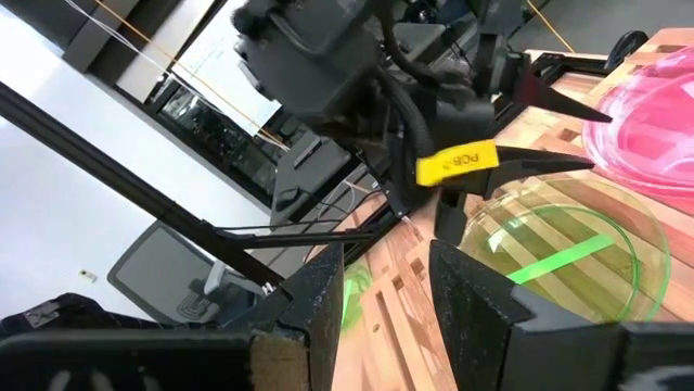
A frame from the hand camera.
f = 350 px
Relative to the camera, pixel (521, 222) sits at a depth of 0.3 m.
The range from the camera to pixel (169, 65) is 3.4 m.
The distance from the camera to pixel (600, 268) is 0.2 m.
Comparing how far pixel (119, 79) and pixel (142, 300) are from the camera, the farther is pixel (119, 79).
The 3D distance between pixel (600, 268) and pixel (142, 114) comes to 4.1 m.
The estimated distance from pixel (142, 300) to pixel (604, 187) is 2.2 m.
